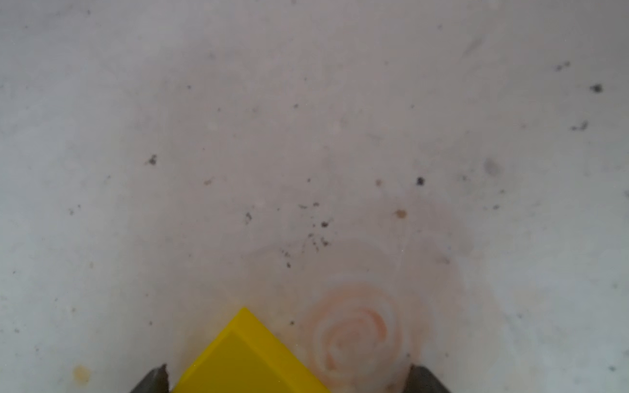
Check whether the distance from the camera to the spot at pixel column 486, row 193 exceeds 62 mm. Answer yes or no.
yes
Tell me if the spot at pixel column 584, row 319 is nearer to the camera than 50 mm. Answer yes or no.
no
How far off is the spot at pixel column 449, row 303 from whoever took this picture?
98 mm
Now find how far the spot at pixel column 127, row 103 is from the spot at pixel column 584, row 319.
146 mm
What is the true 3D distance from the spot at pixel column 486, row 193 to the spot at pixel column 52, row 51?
135 mm
